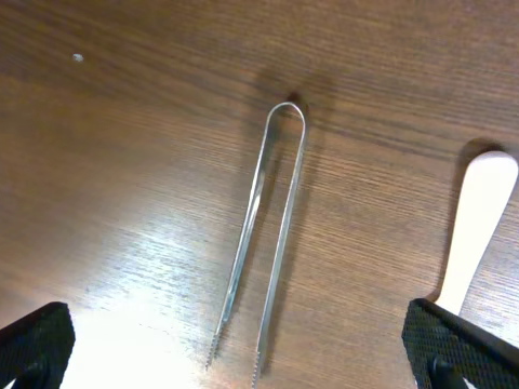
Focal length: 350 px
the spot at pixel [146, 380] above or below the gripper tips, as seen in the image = below
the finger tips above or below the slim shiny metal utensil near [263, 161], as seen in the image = below
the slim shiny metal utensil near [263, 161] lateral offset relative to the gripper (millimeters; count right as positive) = 14
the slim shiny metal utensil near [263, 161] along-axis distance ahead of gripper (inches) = 5
